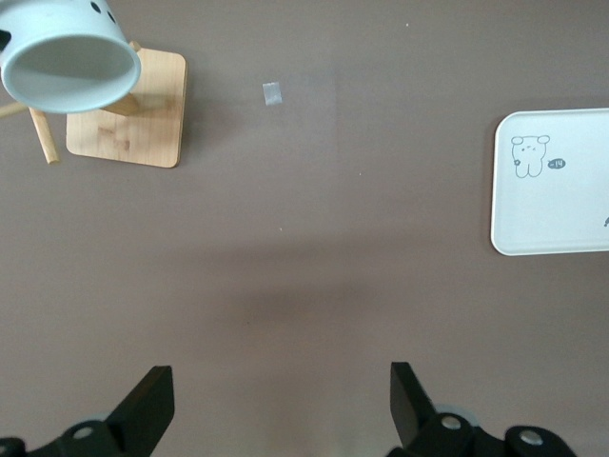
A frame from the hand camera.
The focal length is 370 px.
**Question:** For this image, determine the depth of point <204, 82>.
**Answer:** Approximately 528 mm.

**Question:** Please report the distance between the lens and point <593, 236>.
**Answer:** Approximately 587 mm.

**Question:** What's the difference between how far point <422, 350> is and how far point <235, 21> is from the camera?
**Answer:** Approximately 100 mm.

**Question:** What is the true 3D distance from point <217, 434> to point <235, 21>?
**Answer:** Approximately 659 mm.

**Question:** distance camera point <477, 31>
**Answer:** Approximately 526 mm.

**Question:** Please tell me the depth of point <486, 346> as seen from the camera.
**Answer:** Approximately 617 mm.

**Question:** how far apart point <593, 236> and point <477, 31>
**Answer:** Approximately 371 mm.

